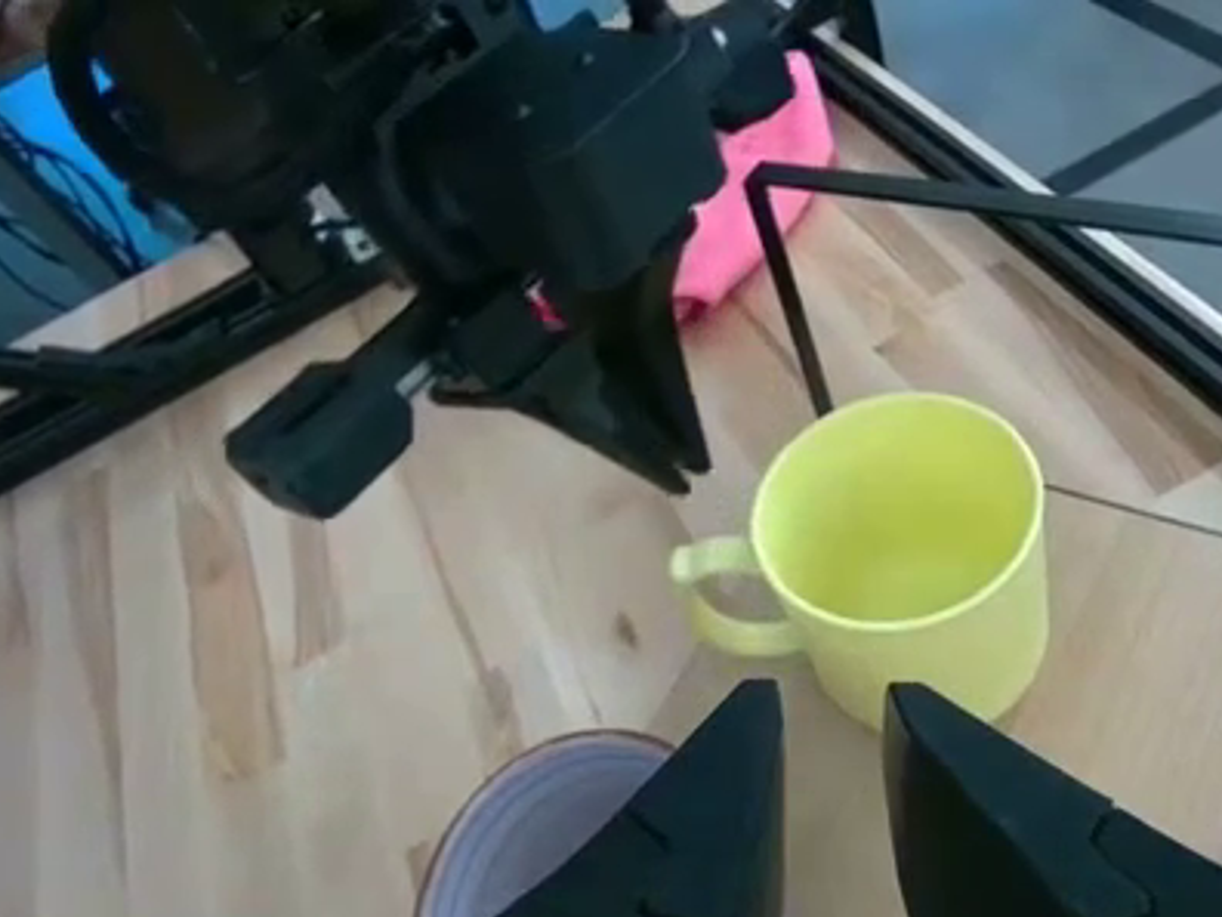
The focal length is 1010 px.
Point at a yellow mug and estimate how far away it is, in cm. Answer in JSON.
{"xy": [902, 557], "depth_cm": 37.3}
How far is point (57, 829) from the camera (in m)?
0.49
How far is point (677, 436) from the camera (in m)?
0.31
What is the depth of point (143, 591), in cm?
58.0
